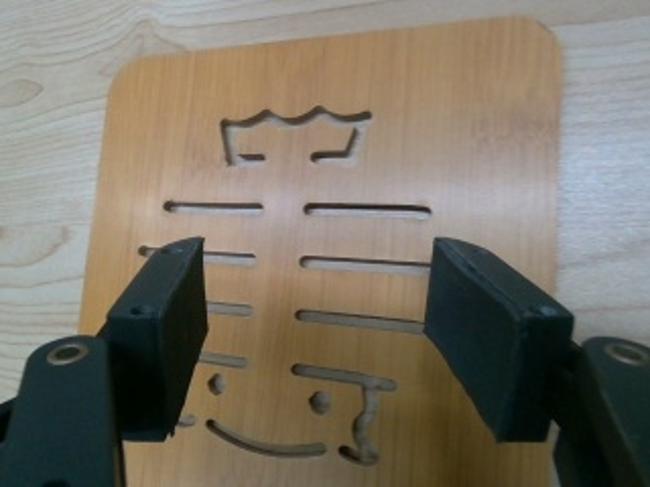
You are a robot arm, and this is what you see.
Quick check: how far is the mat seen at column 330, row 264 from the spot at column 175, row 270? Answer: 5.5 centimetres
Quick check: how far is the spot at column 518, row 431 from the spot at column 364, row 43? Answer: 10.8 centimetres
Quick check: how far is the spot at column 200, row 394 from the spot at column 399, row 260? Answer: 7.2 centimetres
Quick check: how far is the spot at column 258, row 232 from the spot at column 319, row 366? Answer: 4.3 centimetres
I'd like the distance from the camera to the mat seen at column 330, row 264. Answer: 12.7 centimetres
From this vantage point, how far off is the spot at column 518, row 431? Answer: 7.4 centimetres
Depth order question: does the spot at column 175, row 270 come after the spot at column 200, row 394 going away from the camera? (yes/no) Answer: no
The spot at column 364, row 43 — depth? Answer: 13.1 centimetres
